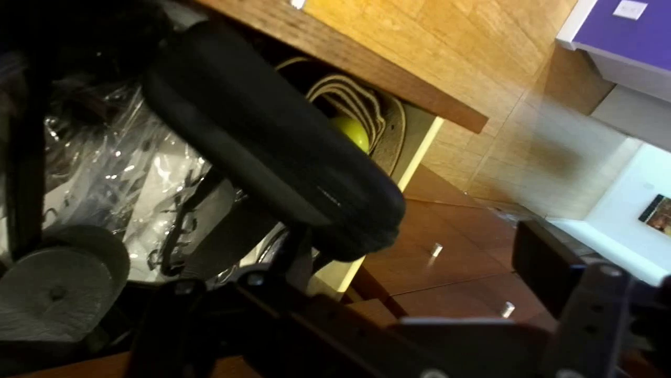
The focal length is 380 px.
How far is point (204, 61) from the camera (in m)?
0.131
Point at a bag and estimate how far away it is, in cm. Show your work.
Pixel: (278, 136)
Opposite edges: (240, 187), (312, 105)
Size in pixels = √((312 - 240)² + (187 - 105)²) = 109 px
Physical size ≈ 4.1 cm
Distance = focal length × physical size / size in pixels = 380 × 4.1 / 109 = 14.3 cm
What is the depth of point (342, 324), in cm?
8.6
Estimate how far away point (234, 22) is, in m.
0.166
